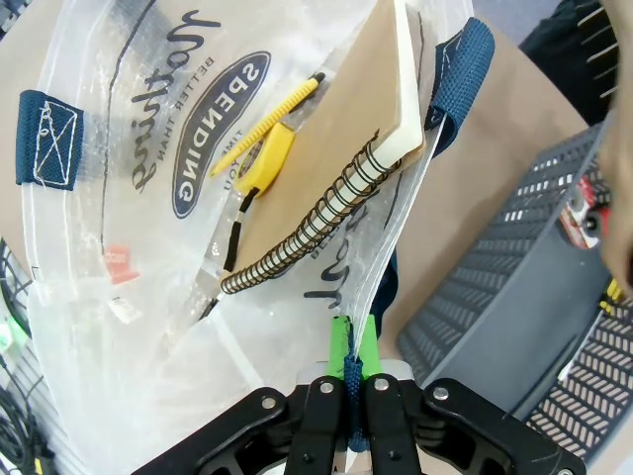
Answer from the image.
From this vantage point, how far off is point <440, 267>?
about 35.5 centimeters
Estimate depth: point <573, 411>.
about 33.6 centimeters
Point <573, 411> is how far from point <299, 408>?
about 44.2 centimeters
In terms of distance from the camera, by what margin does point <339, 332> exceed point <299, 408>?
about 4.1 centimeters
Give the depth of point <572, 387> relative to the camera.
about 35.7 centimeters
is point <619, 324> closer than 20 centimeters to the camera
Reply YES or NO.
NO
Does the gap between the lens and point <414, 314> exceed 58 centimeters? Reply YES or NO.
NO
